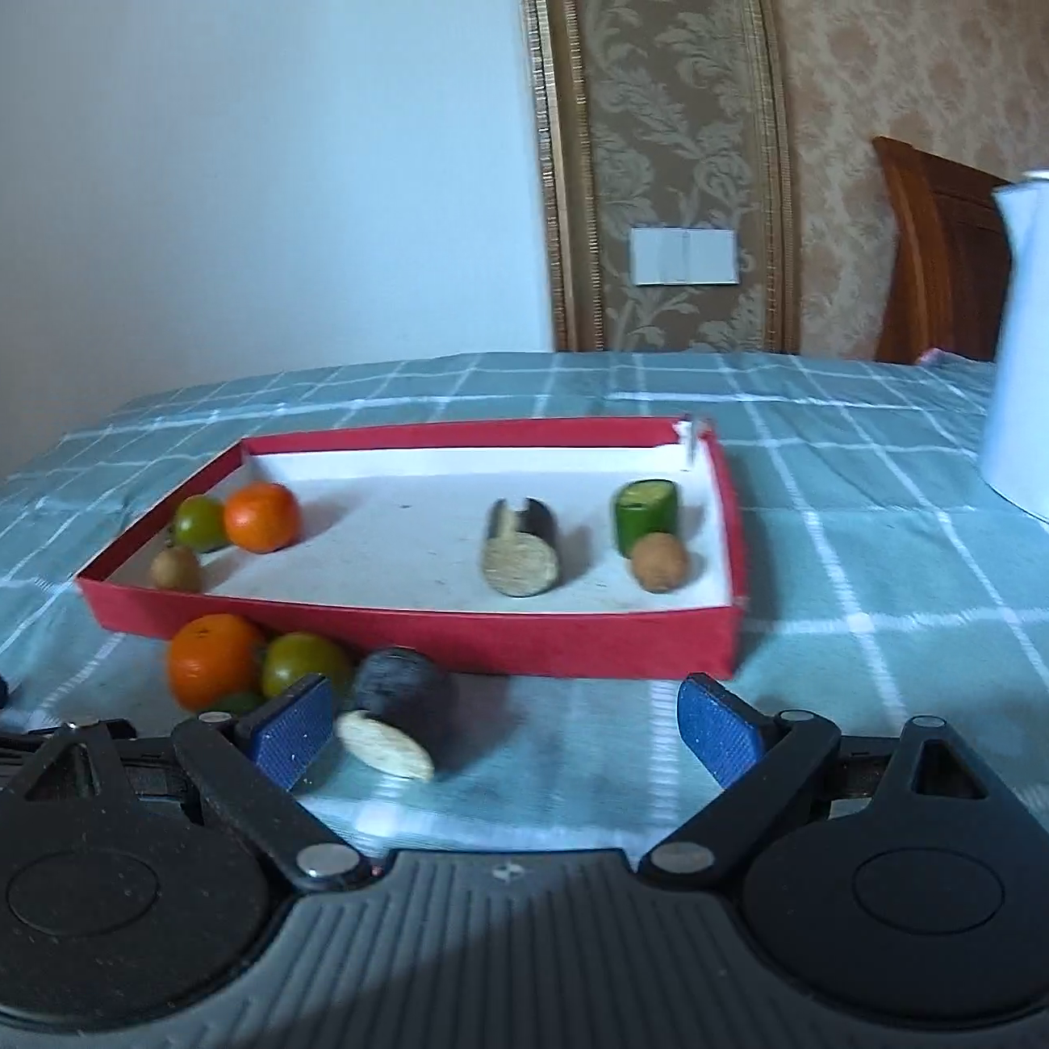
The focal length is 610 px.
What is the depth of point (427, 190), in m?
0.824
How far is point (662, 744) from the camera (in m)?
0.192
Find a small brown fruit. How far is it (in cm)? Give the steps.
Pixel: (658, 558)
Endpoints: (659, 532), (659, 592)
Span in pixels = 592 - 532 = 60 px
True span ≈ 2.6 cm
Distance from the camera = focal length * true span / span in pixels = 610 * 2.6 / 60 = 26.4 cm
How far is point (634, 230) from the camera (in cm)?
80.2
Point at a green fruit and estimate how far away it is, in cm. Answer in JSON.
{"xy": [200, 519], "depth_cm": 31.9}
